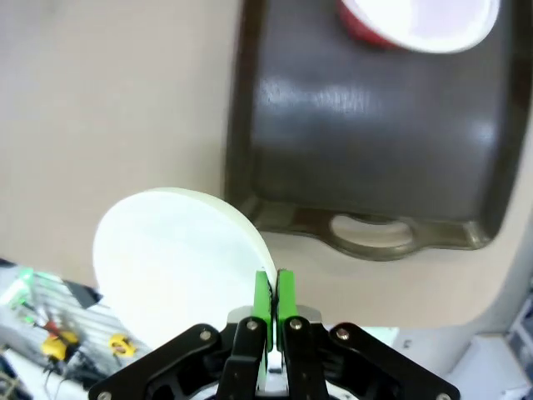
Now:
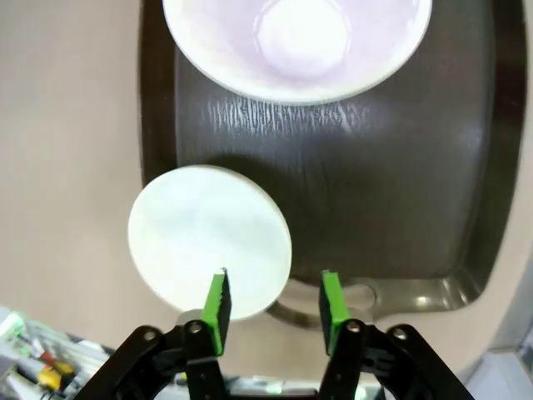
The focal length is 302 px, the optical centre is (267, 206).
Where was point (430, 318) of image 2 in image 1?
[452, 261]
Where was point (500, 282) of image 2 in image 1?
[509, 232]
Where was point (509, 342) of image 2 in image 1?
[496, 327]
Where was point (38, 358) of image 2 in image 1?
[43, 327]
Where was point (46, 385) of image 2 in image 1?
[50, 356]
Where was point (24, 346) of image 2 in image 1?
[28, 314]
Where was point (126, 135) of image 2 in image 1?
[200, 76]
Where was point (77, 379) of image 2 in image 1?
[82, 349]
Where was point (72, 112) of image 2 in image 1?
[140, 53]
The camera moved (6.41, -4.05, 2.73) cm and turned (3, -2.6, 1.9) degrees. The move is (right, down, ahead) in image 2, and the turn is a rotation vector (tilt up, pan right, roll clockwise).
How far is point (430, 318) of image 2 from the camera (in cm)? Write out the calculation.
In image 1: (452, 261)
Lens distortion: too large to triangulate
Estimated depth ≈ 25.4 cm
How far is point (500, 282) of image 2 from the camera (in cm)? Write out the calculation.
In image 1: (509, 232)
Lens distortion: too large to triangulate
Estimated depth ≈ 23.2 cm
